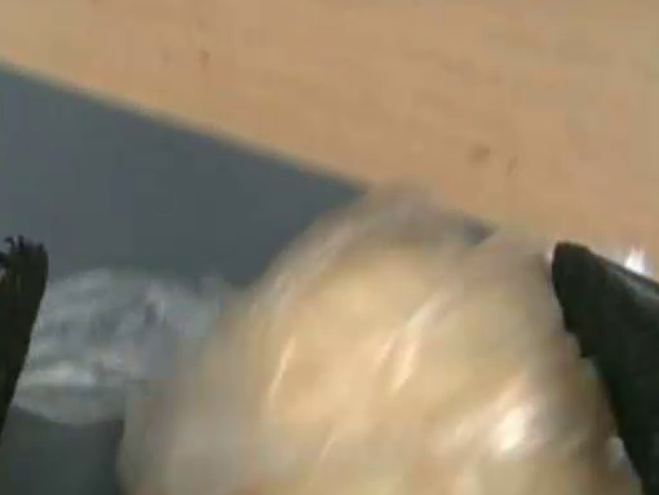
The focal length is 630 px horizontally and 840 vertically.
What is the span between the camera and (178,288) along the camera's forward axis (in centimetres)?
15.9

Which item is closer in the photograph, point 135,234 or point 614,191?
point 135,234

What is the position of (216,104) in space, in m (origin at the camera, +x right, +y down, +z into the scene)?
(-0.039, -0.037, 0.213)

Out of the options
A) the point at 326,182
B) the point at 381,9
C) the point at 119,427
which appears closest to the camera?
the point at 119,427

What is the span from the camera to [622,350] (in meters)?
0.110

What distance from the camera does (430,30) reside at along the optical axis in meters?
0.262

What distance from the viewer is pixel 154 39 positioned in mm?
227

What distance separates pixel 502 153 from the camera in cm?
22.7

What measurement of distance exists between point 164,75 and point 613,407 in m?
0.162

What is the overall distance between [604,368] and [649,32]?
21.6 cm

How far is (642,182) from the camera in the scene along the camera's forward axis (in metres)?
0.230

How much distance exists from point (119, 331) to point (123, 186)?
0.143 feet

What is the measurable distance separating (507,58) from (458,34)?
21 mm

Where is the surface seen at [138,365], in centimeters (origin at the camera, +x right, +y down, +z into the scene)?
(-4.5, 2.1, 14.3)

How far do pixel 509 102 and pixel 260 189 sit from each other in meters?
0.108

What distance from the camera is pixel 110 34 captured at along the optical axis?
0.734ft

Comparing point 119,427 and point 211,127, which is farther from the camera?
point 211,127

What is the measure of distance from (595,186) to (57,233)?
17.5cm

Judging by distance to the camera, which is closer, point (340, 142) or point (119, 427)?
point (119, 427)

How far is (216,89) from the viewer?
0.217m

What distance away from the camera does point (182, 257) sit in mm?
167

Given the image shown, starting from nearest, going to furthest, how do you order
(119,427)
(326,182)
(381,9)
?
1. (119,427)
2. (326,182)
3. (381,9)

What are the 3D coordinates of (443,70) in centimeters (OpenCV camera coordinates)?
(4.3, -5.1, 24.8)
